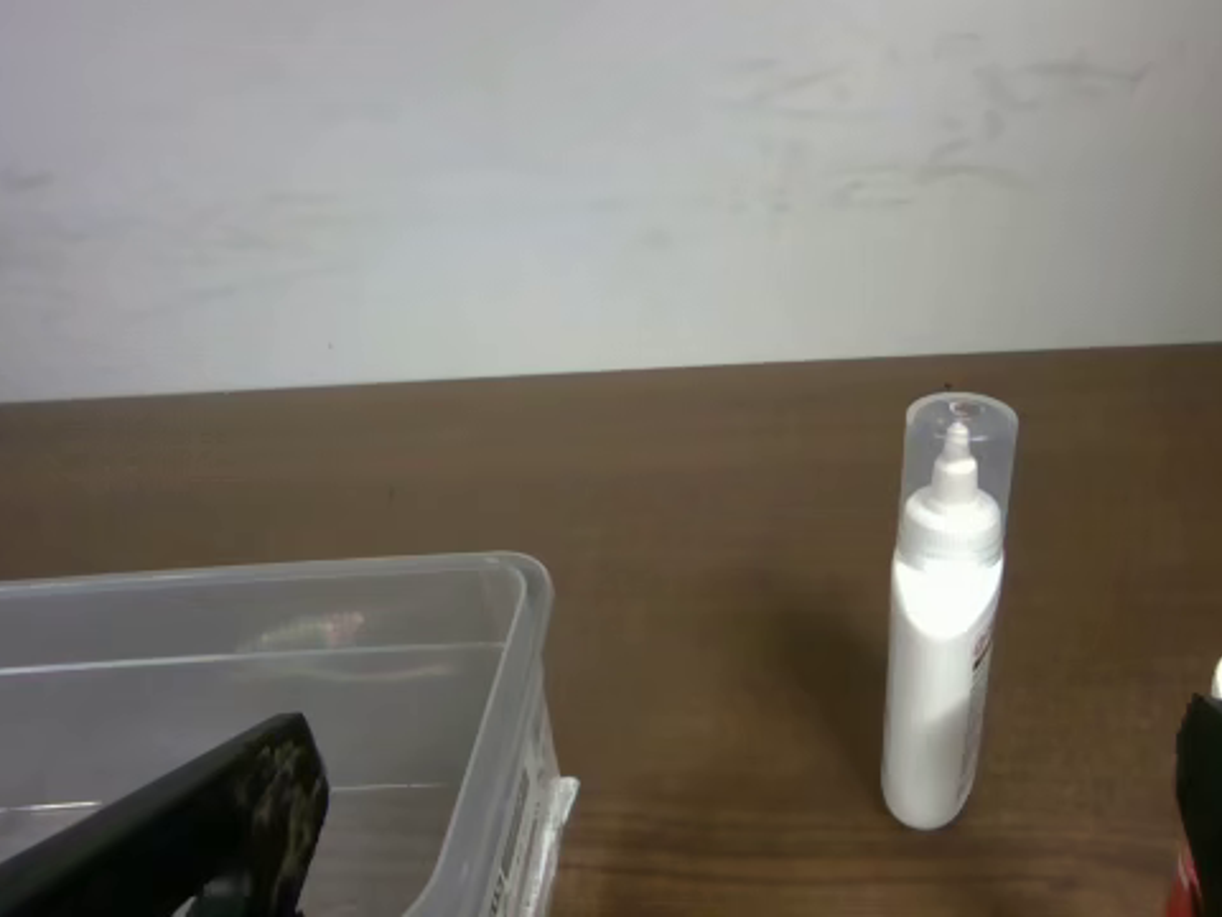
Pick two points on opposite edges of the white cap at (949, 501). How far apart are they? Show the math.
True size ≈ 3.4 cm
Endpoints: (949, 429), (949, 559)
Size in pixels = 559 - 429 = 130 px
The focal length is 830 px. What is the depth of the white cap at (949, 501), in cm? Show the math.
Distance = focal length * true size / size in pixels = 830 * 3.4 / 130 = 21.7 cm
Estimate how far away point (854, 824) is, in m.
0.280
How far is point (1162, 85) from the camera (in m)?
0.522
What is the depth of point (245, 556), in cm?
45.3
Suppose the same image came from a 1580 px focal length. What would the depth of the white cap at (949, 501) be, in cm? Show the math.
Distance = focal length * true size / size in pixels = 1580 * 3.4 / 130 = 41.3 cm
